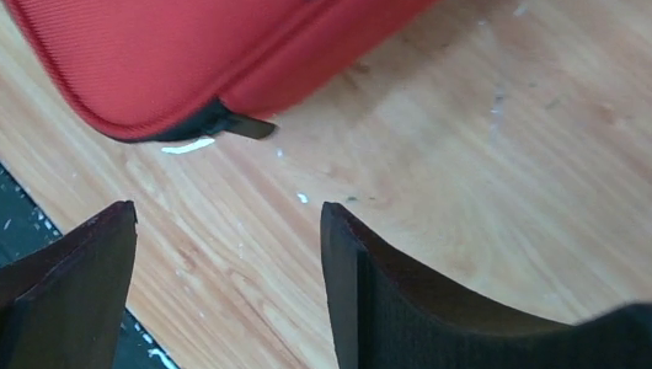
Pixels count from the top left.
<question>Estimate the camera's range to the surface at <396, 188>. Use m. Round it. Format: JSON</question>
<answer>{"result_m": 0.27}</answer>
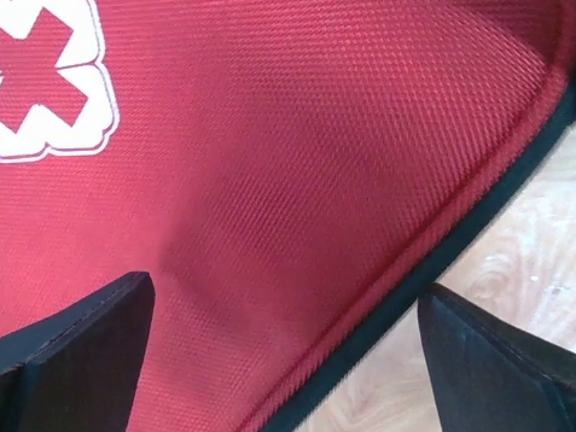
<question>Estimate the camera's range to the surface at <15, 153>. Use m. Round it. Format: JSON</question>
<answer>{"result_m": 0.17}</answer>
